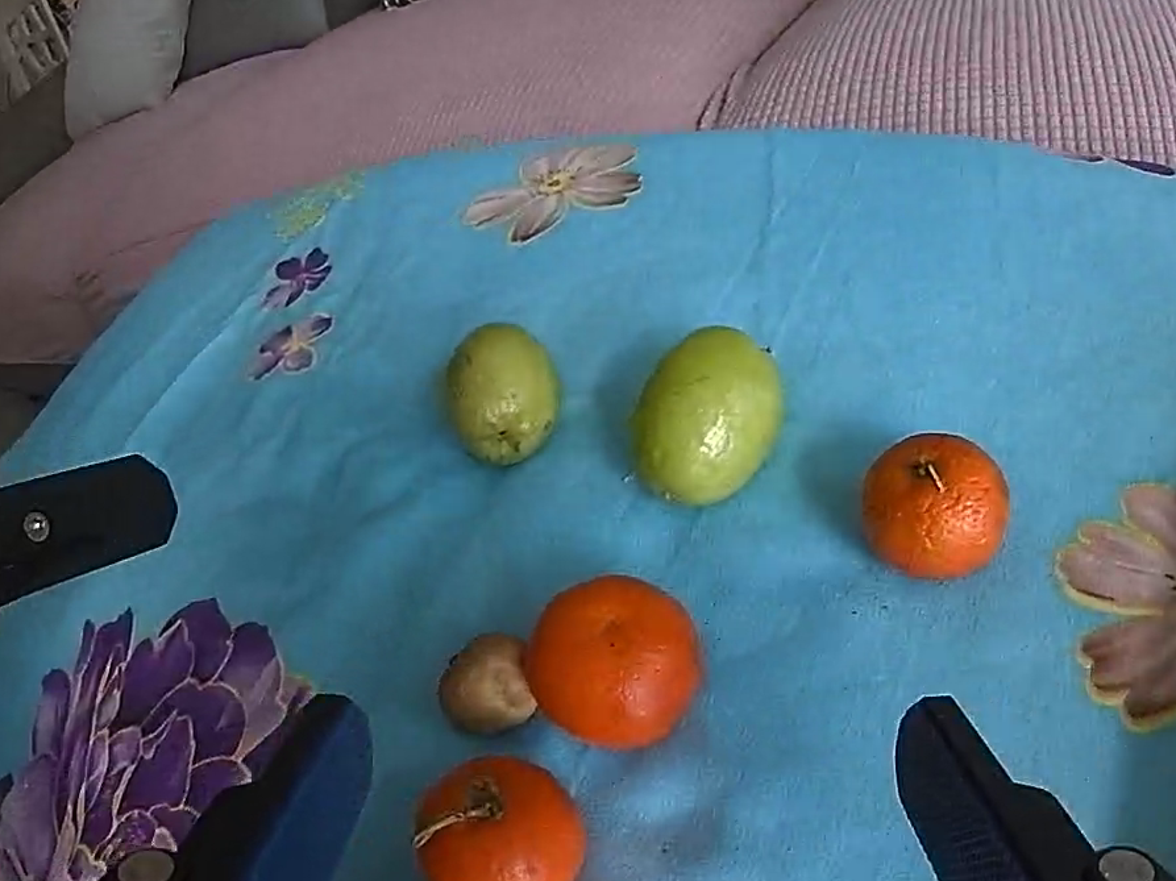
- Give me the range from the camera to the small round brown fruit @ 487,694. Round it.
- Approx. 18 centimeters.
- How wide is the orange @ 613,665 from the gripper's point of view? Round it.
- Approx. 4 centimeters.
